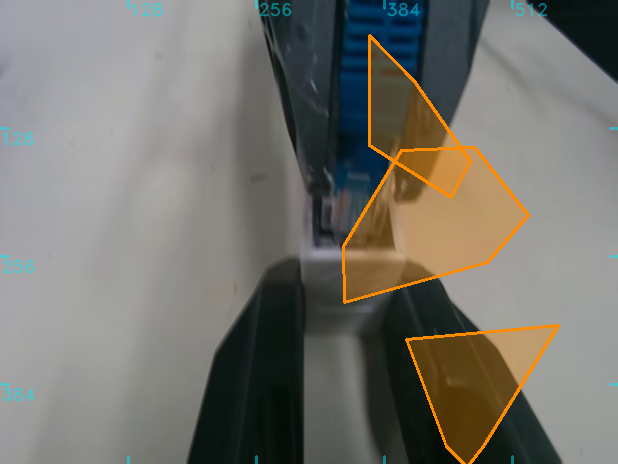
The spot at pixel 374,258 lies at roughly seven centimetres from the camera.
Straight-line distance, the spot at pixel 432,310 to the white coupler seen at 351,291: two centimetres.
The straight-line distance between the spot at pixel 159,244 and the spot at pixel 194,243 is one centimetre.
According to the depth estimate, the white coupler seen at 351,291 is eight centimetres from the camera.
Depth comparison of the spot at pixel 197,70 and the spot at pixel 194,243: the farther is the spot at pixel 197,70.
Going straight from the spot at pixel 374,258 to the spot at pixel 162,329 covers six centimetres.
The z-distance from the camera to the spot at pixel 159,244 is twelve centimetres.
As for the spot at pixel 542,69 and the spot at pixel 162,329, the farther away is the spot at pixel 542,69.
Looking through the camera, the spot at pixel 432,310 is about seven centimetres away.
